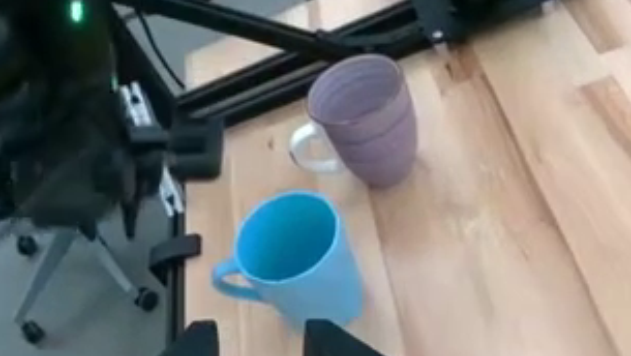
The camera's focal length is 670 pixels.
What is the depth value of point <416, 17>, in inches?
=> Point <416, 17> sits about 31.4 in away.
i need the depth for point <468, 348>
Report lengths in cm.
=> Around 52.1 cm.
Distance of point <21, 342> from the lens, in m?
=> It's 1.852 m away.
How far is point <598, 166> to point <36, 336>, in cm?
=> ~167.8 cm
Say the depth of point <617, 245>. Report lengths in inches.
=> Depth: 21.2 in.
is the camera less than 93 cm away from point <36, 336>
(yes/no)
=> No
